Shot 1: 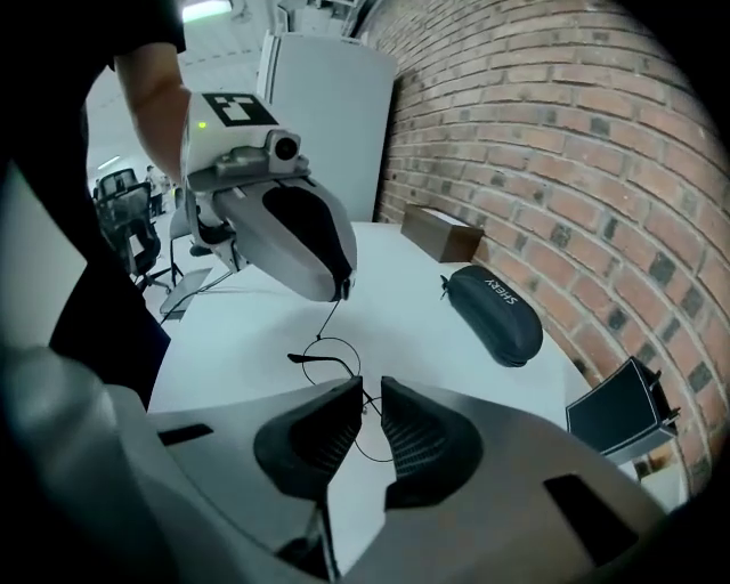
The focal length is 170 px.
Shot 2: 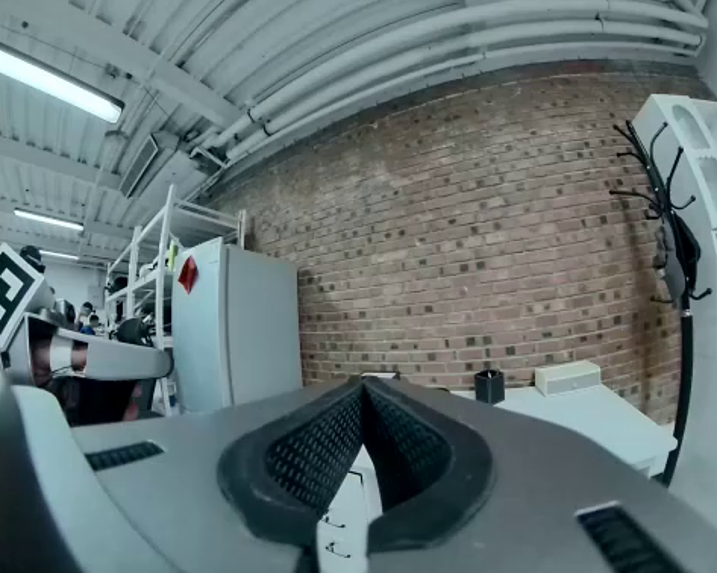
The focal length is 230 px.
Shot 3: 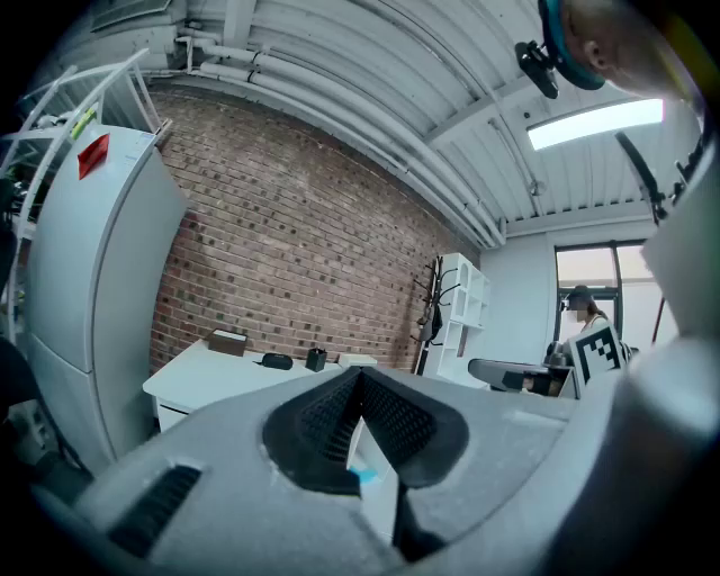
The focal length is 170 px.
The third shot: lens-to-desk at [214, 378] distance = 50.3 cm
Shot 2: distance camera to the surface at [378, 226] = 126.2 cm
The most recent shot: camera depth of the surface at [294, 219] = 107.9 cm
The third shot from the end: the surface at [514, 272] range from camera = 32.3 cm
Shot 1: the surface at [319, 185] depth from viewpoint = 13.8 cm
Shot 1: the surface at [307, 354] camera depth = 17.5 cm
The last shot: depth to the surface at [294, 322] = 106.8 cm
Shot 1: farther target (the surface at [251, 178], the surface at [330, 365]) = the surface at [330, 365]
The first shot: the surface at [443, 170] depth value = 46.6 cm
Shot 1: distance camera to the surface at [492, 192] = 33.7 cm
